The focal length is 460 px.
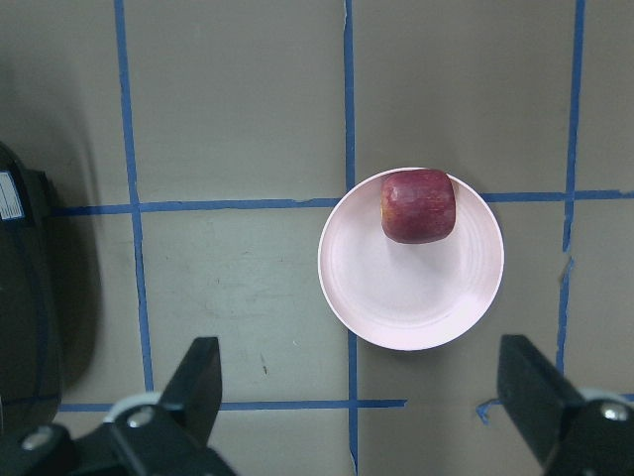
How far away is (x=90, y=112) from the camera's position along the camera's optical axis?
1.638 feet

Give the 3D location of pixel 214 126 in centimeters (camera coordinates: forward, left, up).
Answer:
(50.0, 11.9, 11.8)

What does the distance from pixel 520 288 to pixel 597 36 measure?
0.28m

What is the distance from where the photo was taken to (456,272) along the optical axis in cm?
51.4

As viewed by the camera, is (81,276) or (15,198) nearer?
(15,198)

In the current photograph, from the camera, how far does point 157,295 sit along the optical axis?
0.53 meters

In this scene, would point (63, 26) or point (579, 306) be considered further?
point (579, 306)

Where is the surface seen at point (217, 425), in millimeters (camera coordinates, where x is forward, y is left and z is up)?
(552, 128, -226)

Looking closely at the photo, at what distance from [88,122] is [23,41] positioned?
0.350ft

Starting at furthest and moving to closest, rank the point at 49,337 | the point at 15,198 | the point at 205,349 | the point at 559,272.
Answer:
1. the point at 559,272
2. the point at 49,337
3. the point at 15,198
4. the point at 205,349

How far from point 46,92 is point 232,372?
1.214 feet

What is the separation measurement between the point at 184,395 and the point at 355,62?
44.2 centimetres

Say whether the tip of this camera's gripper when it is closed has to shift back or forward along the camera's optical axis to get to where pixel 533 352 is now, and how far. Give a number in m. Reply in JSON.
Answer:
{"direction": "back", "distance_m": 0.029}

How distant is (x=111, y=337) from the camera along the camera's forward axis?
537 mm

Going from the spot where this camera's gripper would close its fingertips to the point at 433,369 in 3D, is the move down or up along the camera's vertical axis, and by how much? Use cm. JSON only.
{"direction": "down", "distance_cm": 11.6}

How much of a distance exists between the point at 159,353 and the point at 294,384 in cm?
16.1

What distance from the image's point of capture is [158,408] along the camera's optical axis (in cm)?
10.8

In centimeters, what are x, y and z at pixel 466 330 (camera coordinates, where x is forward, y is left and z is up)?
(53.1, -16.1, -10.9)

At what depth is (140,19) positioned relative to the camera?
0.48m

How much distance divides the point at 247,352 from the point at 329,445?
0.15m

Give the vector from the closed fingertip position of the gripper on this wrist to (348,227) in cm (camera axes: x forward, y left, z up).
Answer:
(34.2, -1.3, 4.8)

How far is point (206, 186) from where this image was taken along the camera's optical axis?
51.0 cm

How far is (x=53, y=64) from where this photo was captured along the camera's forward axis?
49.2cm

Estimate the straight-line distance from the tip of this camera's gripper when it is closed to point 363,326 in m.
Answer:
0.36

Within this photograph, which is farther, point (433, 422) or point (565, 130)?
point (433, 422)

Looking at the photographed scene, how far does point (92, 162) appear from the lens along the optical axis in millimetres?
507

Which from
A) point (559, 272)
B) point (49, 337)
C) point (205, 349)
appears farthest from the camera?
point (559, 272)
